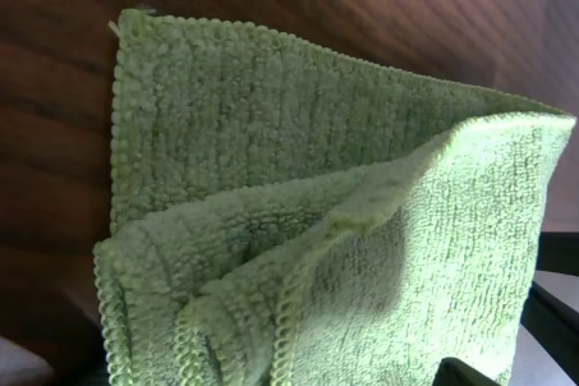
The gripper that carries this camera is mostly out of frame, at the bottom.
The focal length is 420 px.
**left or right to line up w/ the green cloth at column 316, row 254?**
Right.

**How far from the camera would you say the green cloth is in meters?**
0.088 m.

